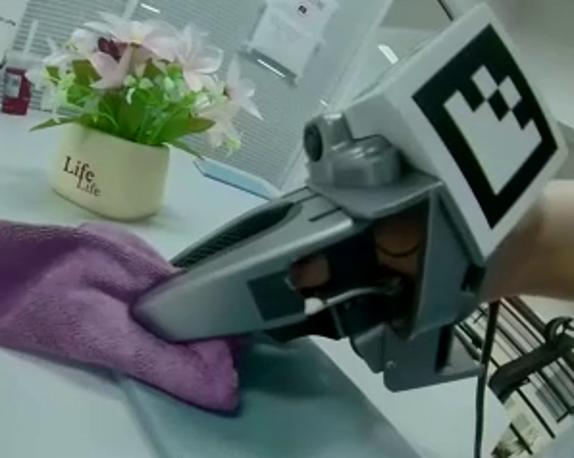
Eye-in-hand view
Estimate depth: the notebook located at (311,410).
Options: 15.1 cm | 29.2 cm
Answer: 15.1 cm
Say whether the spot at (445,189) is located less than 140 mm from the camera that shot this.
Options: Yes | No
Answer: Yes
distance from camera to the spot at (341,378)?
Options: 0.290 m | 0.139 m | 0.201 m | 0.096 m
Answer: 0.201 m
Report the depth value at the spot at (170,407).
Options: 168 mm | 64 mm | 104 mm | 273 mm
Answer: 104 mm
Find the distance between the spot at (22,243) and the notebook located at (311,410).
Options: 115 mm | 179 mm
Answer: 179 mm
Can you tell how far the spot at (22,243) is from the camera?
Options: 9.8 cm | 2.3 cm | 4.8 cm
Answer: 9.8 cm
